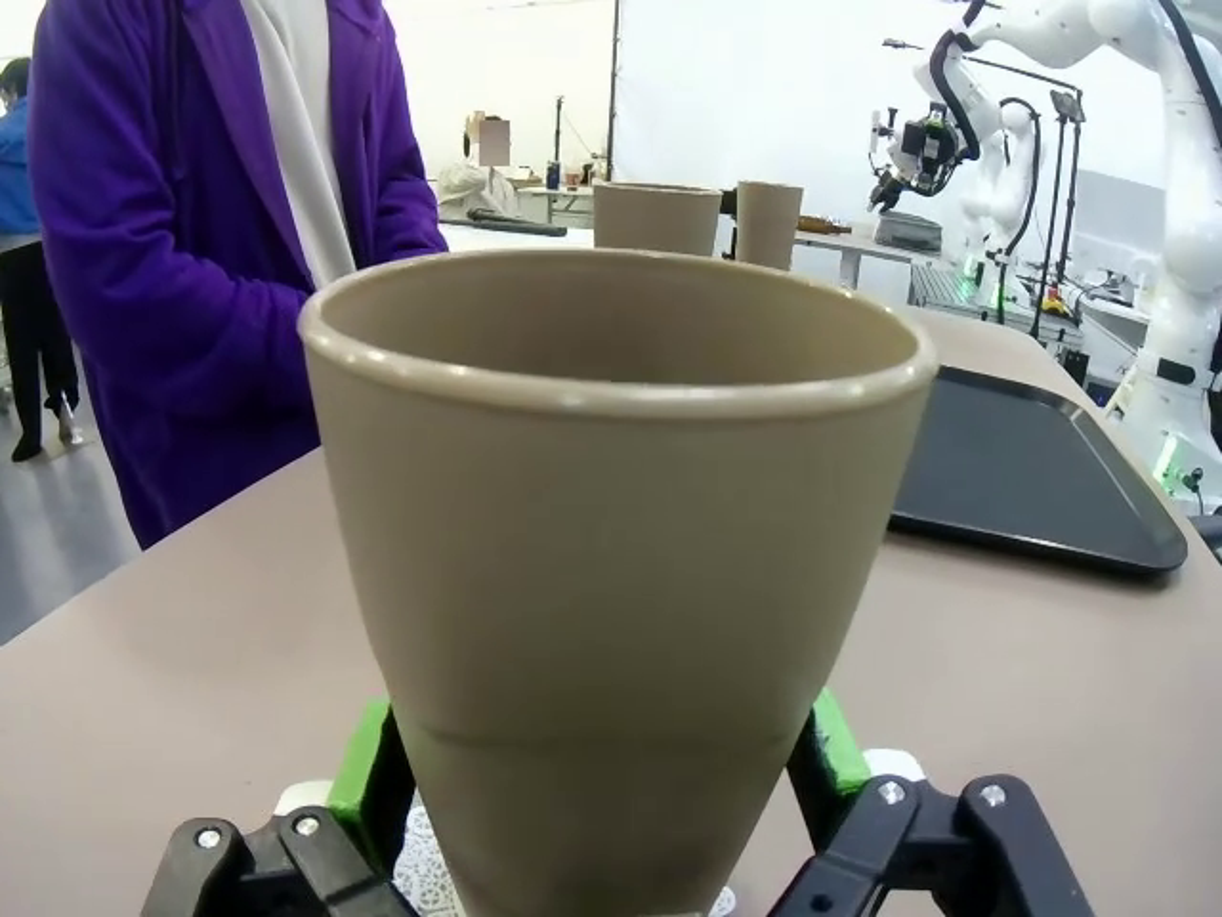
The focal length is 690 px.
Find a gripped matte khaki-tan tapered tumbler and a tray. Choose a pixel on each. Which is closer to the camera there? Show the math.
Gripped matte khaki-tan tapered tumbler: at (596, 453), depth: about 5.9 cm
Tray: at (1016, 472), depth: about 43.0 cm
Comparison: 5.9 < 43.0
Answer: gripped matte khaki-tan tapered tumbler
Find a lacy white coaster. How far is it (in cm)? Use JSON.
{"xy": [422, 877], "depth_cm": 16.7}
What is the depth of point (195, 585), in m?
0.28
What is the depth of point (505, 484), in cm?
6.2
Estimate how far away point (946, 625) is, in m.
0.28
